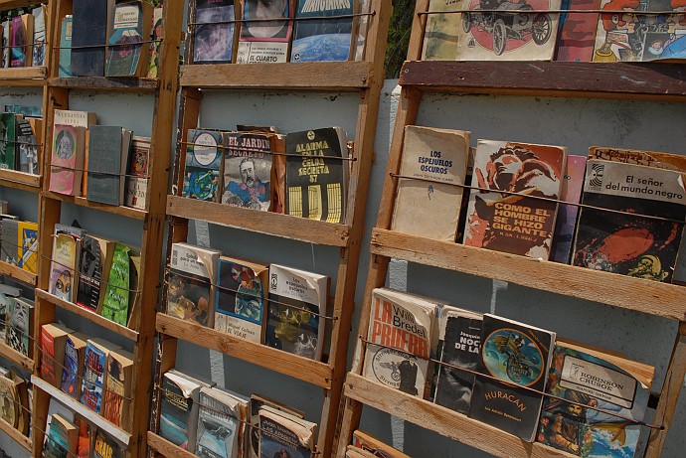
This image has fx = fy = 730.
> camera to the green book cover at pixel x=117, y=287 distance pls
1.56 m
> Are the camera and the wooden shelf plank at pixel x=278, y=76 separated by more than 0.8 m?
Yes
> From the colorful book cover at pixel x=508, y=208, how far is the thick book at pixel x=511, y=376?
0.25 m
> Please compute the straight-line distance between the green book cover at pixel x=117, y=287 and the shelf ledge at pixel x=260, y=222.
0.43 m
> what is distance of the shelf ledge at pixel x=260, y=222 to the camera
1.32 m
